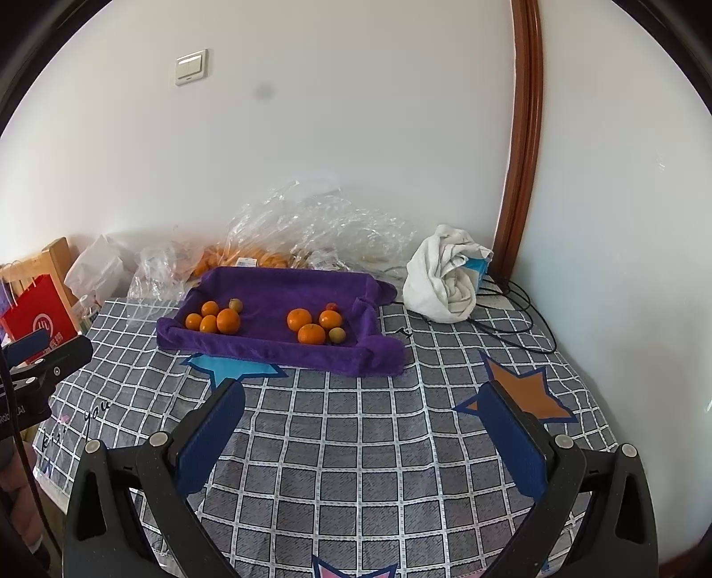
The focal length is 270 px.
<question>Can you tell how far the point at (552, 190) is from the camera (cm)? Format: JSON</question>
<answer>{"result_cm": 46.2}</answer>
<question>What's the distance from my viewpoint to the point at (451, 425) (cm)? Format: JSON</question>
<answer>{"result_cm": 29.8}</answer>
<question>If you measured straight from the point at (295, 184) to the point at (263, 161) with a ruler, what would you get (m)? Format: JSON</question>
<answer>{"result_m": 0.096}</answer>
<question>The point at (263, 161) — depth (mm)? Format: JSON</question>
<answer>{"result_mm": 539}</answer>
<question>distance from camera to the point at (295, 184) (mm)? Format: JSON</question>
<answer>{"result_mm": 577}</answer>
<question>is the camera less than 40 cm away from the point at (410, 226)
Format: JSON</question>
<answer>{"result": false}</answer>
